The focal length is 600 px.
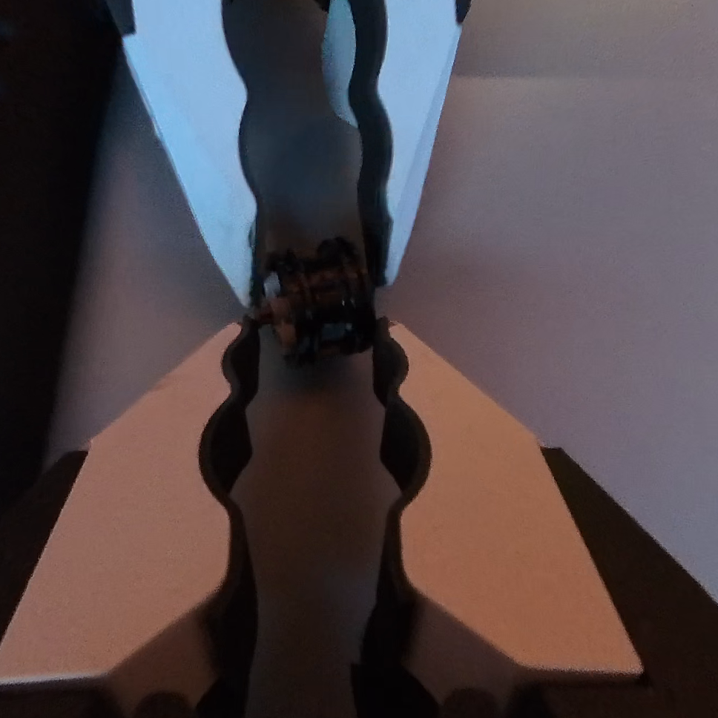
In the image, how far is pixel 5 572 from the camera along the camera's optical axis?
0.233 ft

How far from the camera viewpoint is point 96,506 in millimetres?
81

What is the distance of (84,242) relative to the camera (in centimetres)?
16.6

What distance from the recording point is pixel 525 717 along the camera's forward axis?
0.209 ft

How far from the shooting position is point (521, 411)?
170mm

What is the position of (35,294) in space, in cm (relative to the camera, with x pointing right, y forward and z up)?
(-8.0, 14.3, 1.6)

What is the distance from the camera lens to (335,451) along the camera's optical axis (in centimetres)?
15.6

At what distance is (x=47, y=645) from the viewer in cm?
6.3

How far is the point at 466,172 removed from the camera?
0.658 feet

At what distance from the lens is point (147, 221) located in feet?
0.564

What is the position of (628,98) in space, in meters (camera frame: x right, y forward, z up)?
(0.097, 0.227, 0.094)
